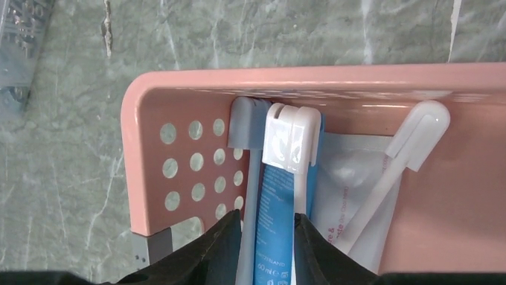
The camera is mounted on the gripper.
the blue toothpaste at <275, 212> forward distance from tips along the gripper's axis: 0.6 in
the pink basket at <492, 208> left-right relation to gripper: Right
